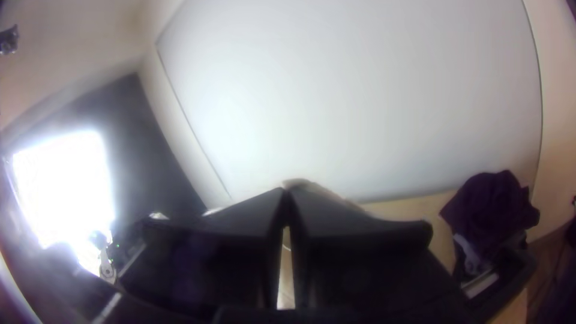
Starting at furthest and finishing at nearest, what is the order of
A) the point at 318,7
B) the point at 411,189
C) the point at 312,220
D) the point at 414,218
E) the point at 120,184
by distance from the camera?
the point at 120,184 → the point at 411,189 → the point at 318,7 → the point at 414,218 → the point at 312,220

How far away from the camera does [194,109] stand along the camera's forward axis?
1218 mm

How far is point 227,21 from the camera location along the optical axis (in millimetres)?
806

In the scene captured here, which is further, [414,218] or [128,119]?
[128,119]

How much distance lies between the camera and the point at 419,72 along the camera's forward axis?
1.756ft

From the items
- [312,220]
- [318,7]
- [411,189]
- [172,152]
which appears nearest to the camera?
[312,220]

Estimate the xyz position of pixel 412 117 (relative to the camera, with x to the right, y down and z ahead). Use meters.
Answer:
(0.421, -0.069, 0.609)

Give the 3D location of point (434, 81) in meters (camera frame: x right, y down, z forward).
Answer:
(0.464, -0.178, 0.520)

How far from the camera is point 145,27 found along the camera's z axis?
111.0cm

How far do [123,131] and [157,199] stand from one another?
0.678m

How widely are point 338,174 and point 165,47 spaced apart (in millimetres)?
1322

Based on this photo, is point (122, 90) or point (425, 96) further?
point (122, 90)

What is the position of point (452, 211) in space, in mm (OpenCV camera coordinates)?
(438, 198, 396)

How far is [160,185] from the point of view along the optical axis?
155.8 centimetres

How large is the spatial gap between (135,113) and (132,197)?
742mm

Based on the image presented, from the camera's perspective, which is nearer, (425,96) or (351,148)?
(425,96)

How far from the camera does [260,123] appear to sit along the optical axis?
38.59 inches

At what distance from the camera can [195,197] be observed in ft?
5.944

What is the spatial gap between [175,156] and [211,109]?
0.933 metres

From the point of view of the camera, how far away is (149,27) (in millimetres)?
1087

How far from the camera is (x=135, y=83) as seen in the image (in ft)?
4.854

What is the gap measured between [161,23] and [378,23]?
4.225 ft

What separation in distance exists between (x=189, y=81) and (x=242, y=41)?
0.506 metres
